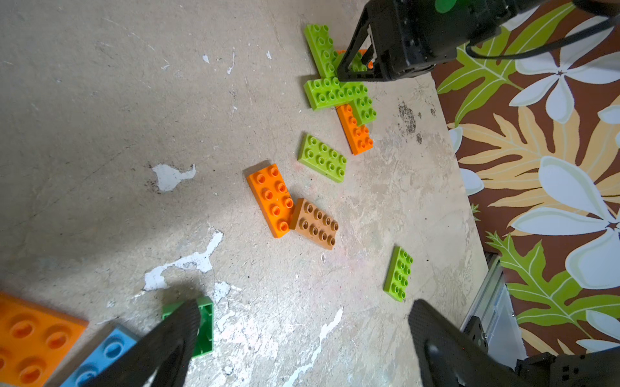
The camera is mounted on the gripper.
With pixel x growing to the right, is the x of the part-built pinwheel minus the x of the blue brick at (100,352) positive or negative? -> Positive
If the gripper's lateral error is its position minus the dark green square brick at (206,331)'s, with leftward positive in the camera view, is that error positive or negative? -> Negative
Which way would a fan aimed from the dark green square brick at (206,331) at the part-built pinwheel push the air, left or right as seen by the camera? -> Right
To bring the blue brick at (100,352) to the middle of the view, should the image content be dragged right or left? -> Right
